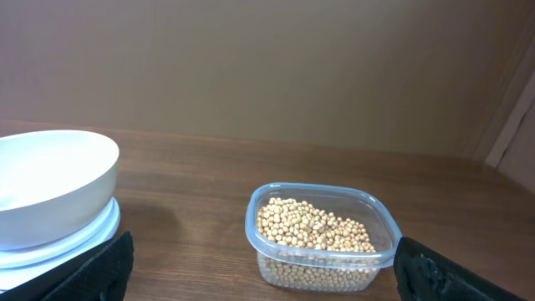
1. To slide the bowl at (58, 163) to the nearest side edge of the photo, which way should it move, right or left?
left
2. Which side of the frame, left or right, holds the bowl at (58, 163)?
left
